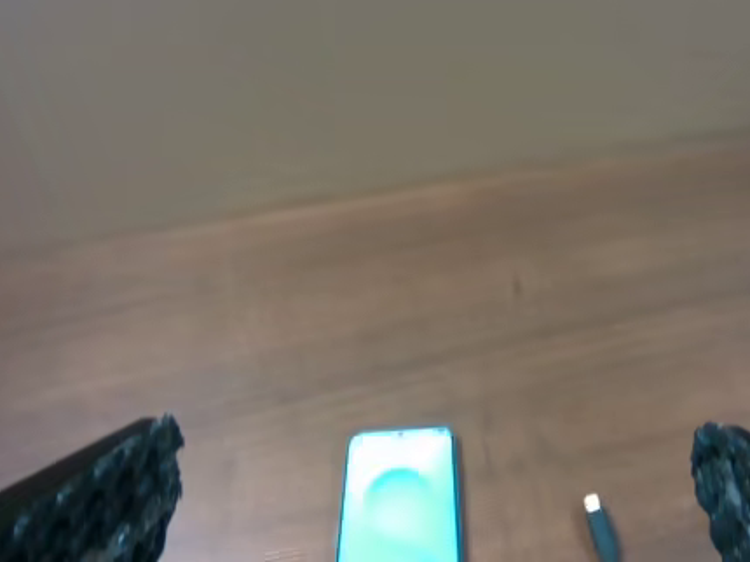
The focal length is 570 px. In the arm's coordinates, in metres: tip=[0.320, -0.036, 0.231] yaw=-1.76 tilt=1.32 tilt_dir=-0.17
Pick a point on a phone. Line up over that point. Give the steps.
Phone: pixel (402, 494)
Where the gripper would land: below the image
Gap right in the image ~ -0.044 m
Gap up in the image ~ 0.109 m
Image right, in the arm's axes = (cos(yaw), sin(yaw)) = (cos(-1.76), sin(-1.76)) = (-0.188, -0.982)
Image up, in the arm's axes = (-sin(yaw), cos(yaw)) = (0.982, -0.188)
Move = gap right * image right + gap up * image up = -0.044 * (-0.188, -0.982) + 0.109 * (0.982, -0.188) = (0.115, 0.023) m
New position = tip + move = (0.320, -0.036) + (0.115, 0.023) = (0.435, -0.013) m
Distance to move = sqrt(0.115**2 + 0.023**2) = 0.117 m
Already lined up (within 0.02 m)? 0.117 >= 0.02, so no
